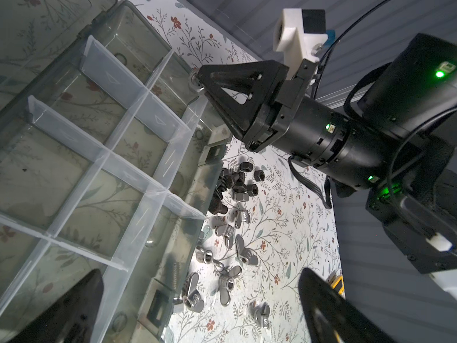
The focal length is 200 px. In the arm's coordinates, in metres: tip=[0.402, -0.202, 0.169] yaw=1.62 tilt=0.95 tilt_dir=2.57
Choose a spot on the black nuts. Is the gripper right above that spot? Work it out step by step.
Black nuts: pixel (247, 167)
Where the gripper would land: (107, 250)
Gap right in the image ≈ 0.220 m
Gap up in the image ≈ 0.115 m
Image right, in the arm's axes = (cos(yaw), sin(yaw)) = (cos(1.62), sin(1.62)) = (-0.049, 0.999)
Image up, in the arm's axes = (-sin(yaw), cos(yaw)) = (-0.999, -0.049)
Move = gap right × image right + gap up × image up = 0.220 × (-0.049, 0.999) + 0.115 × (-0.999, -0.049) = (-0.126, 0.214) m
New position = tip + move = (0.402, -0.202) + (-0.126, 0.214) = (0.276, 0.012) m
Length of the move = √((-0.126)² + 0.214²) = 0.248 m
Lined up (within 0.02 m)? 0.248 ≥ 0.02, so no
